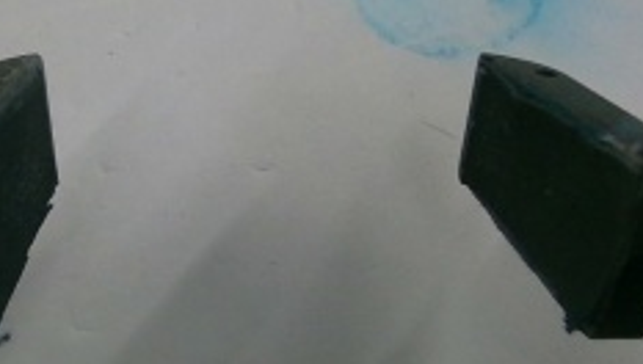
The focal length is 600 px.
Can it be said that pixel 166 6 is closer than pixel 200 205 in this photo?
No

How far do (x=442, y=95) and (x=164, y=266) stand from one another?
0.07 metres

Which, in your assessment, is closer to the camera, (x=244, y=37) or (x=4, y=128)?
(x=4, y=128)

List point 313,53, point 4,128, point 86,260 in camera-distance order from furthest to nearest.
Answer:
point 313,53
point 86,260
point 4,128

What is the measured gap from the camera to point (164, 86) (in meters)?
0.14

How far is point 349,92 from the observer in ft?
0.47

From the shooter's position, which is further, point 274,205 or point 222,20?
point 222,20

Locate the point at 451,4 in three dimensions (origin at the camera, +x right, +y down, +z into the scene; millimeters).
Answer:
(32, -44, 152)

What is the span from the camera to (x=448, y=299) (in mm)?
122

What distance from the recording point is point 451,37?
0.15 metres

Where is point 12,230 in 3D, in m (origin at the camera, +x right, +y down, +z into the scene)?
(-0.045, 0.007, 0.082)

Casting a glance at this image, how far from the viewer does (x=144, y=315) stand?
0.393 ft

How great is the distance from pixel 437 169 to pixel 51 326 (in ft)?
0.29

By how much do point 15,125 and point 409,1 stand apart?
0.342 ft

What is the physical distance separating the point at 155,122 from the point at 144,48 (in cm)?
2.3

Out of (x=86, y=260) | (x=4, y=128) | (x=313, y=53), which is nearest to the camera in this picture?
(x=4, y=128)

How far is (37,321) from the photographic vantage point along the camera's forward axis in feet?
0.39

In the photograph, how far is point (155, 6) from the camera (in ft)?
0.51

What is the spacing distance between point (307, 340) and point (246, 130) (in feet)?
0.16

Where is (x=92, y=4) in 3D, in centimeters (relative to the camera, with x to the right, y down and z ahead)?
(-6.3, -4.9, 15.6)

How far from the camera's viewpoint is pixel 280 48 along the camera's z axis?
0.15m

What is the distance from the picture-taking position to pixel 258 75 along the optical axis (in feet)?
0.47

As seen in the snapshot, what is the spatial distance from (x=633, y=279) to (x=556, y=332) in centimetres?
4.0
